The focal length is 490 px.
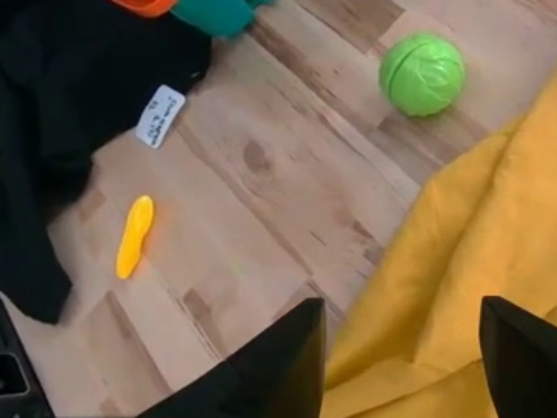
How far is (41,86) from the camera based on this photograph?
480 millimetres

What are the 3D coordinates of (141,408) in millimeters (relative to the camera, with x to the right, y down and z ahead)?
(-96, 142, 361)

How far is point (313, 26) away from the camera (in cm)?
38.7

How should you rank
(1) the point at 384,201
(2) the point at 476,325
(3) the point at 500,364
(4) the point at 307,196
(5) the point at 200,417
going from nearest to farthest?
(5) the point at 200,417, (3) the point at 500,364, (2) the point at 476,325, (1) the point at 384,201, (4) the point at 307,196

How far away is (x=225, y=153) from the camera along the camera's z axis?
0.393 metres

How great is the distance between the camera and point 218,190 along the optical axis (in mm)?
385

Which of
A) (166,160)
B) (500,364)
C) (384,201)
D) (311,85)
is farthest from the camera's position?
(166,160)

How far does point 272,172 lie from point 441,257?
147mm

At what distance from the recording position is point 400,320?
10.54 inches

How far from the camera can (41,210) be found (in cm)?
45.5

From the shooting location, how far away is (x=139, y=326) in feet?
1.258

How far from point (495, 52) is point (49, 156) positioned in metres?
0.366

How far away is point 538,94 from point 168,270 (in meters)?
0.287

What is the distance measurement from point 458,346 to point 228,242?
18.6cm

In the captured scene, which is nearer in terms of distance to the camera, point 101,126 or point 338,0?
point 338,0

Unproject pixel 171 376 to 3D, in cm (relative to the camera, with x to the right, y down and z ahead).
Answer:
(-7.4, 11.8, 35.6)

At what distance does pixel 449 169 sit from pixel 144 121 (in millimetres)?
273

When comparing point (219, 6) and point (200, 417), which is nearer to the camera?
point (200, 417)

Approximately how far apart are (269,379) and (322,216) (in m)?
0.267

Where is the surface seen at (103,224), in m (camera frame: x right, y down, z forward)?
(-0.142, 0.013, 0.436)

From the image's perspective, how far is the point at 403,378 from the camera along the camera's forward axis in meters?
0.248

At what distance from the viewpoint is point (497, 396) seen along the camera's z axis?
0.087 metres

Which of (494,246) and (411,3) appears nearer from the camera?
(494,246)
